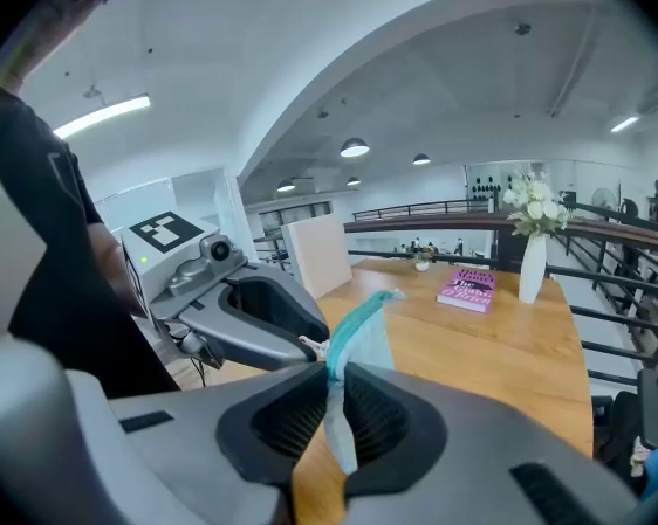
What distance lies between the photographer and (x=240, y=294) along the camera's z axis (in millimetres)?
148

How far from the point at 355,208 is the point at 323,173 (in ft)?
7.463

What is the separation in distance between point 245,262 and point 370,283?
64.1 centimetres

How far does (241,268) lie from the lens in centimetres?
16.6

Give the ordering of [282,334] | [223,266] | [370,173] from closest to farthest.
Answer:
[282,334]
[223,266]
[370,173]

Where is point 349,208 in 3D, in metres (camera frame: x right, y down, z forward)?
(0.840, -2.262, 7.227)

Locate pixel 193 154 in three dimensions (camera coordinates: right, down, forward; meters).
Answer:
(-2.005, -1.615, 2.082)

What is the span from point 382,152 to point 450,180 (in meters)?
2.357

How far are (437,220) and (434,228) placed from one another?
50mm

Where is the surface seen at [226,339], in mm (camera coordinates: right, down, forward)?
(-67, 49, 99)

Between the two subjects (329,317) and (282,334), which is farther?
(329,317)

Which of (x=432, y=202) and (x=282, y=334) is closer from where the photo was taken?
(x=282, y=334)

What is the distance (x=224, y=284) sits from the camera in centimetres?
13.9

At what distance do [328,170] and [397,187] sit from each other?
2489 mm

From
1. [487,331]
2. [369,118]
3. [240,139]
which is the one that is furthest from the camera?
[369,118]

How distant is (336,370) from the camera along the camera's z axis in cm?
9.9

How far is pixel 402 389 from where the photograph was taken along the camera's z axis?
0.207 ft

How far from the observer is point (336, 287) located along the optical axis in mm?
785

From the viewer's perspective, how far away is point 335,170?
577.5 cm

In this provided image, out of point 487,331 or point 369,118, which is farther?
point 369,118

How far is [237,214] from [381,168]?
500.2cm

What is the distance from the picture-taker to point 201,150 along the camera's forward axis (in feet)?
6.993

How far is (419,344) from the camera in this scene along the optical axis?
14.50 inches
